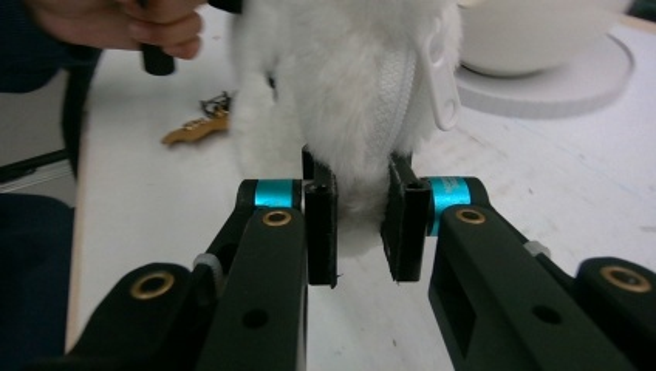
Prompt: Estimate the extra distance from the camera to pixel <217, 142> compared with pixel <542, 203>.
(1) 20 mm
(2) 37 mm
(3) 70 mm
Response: 3

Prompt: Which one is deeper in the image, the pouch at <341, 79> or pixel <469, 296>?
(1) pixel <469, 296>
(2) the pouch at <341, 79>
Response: 2

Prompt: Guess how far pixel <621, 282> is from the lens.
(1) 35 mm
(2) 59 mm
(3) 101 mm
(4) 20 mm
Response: 2

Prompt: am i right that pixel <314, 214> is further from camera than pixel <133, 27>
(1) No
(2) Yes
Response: 1

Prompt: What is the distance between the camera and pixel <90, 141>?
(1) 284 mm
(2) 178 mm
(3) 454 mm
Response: 1

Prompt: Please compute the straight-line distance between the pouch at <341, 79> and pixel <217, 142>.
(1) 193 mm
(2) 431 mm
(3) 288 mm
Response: 1

